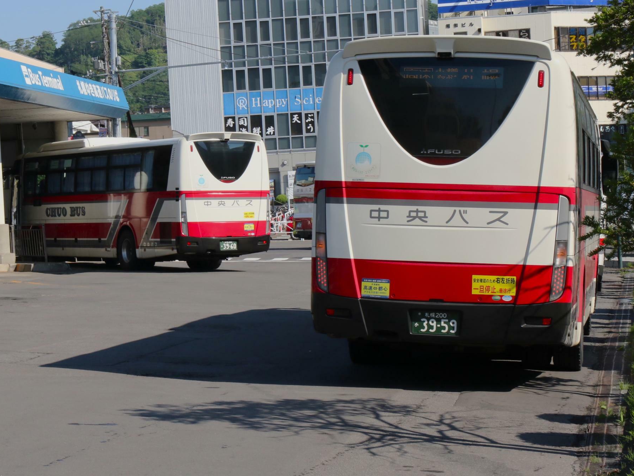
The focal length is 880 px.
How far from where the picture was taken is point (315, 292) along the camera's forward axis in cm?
817

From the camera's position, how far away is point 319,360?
980cm

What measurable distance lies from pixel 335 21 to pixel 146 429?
63.2m

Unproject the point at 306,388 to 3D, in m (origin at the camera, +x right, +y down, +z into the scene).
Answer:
(-0.10, 1.41, 8.22)

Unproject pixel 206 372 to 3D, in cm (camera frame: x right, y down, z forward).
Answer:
(-116, 140, 916)

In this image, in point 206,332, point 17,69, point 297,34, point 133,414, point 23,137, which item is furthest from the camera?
point 297,34

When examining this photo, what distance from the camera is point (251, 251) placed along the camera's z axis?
22.7m

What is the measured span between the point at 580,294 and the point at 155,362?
4594 millimetres

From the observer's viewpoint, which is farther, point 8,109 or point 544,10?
point 544,10

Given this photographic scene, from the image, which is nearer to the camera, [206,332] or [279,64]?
[206,332]

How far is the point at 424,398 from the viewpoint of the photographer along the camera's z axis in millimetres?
7765

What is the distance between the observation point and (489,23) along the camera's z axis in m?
74.9

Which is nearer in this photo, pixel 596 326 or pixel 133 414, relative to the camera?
pixel 133 414

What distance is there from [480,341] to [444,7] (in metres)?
66.9

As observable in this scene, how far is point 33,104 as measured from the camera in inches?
918

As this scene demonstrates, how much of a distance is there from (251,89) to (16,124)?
41.3m

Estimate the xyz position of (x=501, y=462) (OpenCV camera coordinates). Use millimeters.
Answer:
(1198, 1450, 5697)

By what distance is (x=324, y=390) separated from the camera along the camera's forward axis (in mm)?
8111

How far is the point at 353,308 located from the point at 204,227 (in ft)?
46.8

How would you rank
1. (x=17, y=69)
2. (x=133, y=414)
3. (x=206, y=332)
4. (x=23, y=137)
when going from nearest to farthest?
(x=133, y=414) < (x=206, y=332) < (x=17, y=69) < (x=23, y=137)

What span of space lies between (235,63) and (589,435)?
210 feet

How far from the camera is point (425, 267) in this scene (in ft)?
25.6

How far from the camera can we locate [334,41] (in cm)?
6721
